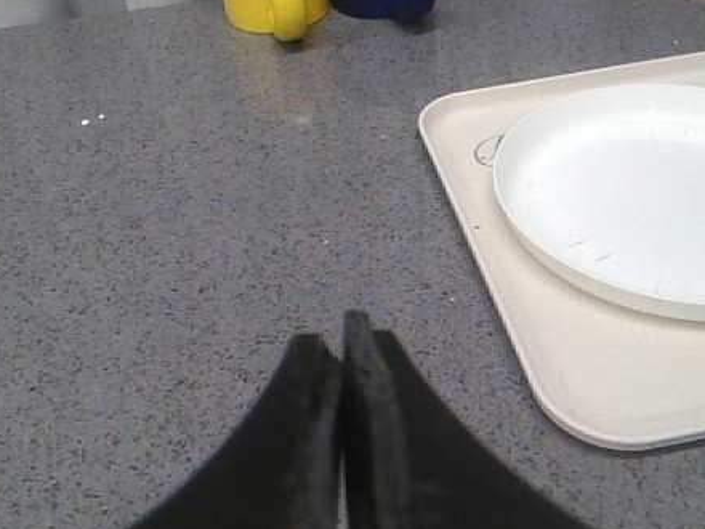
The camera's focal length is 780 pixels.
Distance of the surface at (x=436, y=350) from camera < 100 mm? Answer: No.
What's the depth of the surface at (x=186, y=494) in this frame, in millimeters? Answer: Approximately 77 mm.
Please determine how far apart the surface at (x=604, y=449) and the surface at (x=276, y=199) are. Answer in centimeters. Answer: Approximately 22.4 cm.
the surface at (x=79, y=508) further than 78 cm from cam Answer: No.
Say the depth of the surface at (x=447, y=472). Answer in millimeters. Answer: Approximately 81 mm.
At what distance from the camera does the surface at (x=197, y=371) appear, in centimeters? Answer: Approximately 36.0 cm.
